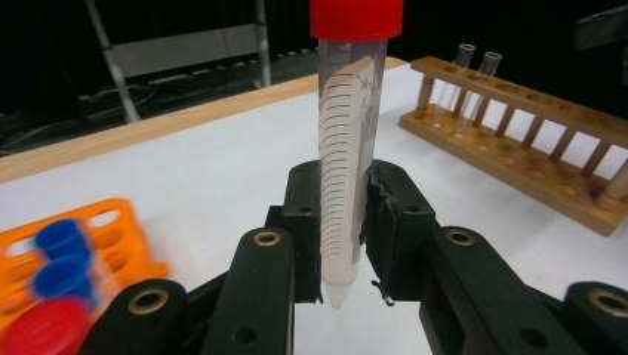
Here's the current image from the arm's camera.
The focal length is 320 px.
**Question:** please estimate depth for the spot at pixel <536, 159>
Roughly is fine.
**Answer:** 34 centimetres from the camera.

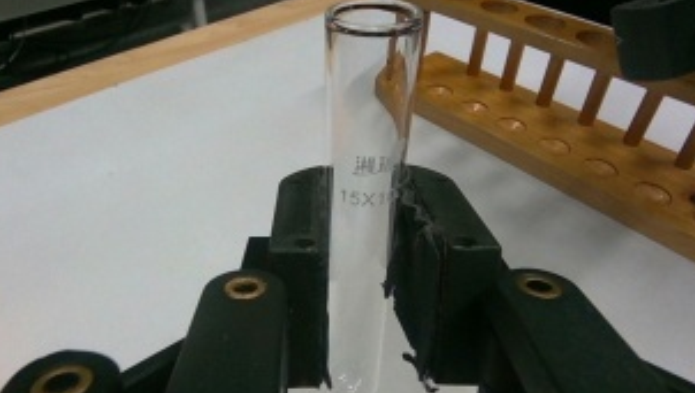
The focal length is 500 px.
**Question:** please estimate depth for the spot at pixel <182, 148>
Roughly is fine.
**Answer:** 33 centimetres from the camera.

